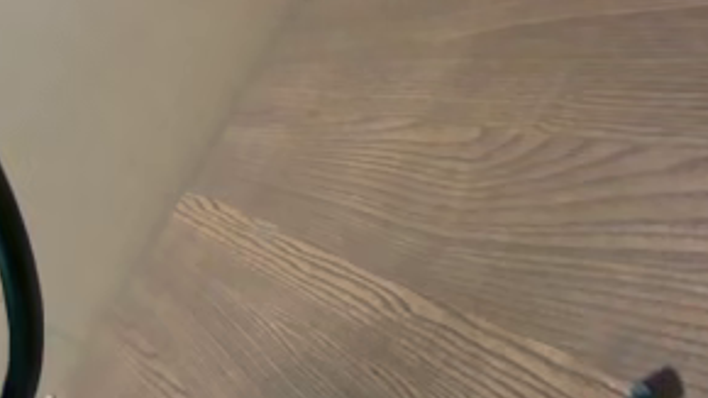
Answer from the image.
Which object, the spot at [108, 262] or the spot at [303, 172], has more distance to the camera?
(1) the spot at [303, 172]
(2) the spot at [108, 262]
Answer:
(2) the spot at [108, 262]
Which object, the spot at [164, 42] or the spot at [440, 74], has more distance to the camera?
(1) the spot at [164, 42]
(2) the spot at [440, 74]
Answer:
(1) the spot at [164, 42]
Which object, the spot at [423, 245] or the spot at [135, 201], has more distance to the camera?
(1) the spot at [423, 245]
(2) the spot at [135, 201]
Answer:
(2) the spot at [135, 201]
